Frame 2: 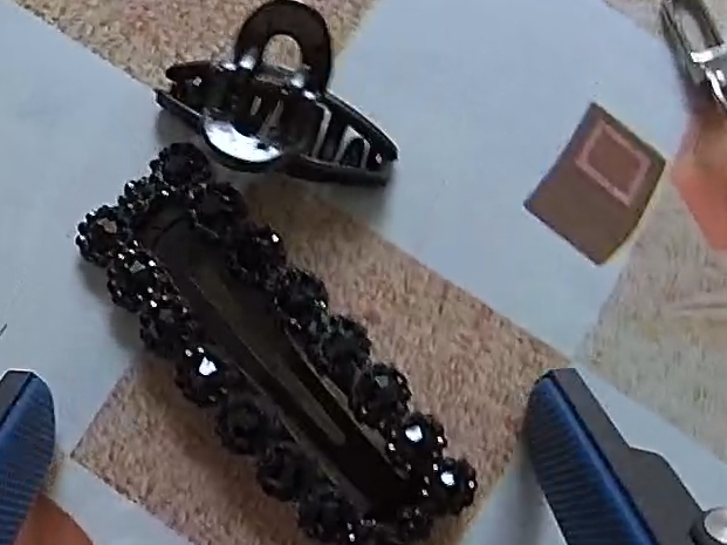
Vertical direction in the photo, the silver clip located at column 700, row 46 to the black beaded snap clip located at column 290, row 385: down.
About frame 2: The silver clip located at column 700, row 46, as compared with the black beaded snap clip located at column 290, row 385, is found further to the right in the image.
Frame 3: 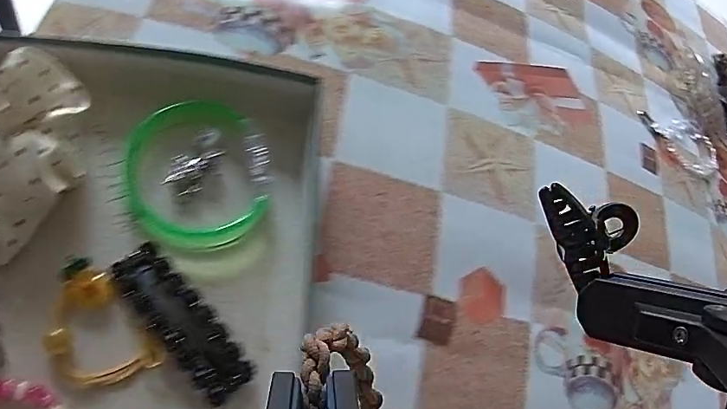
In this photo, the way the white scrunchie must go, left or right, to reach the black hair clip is right.
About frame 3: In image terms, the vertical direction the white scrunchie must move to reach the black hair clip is down.
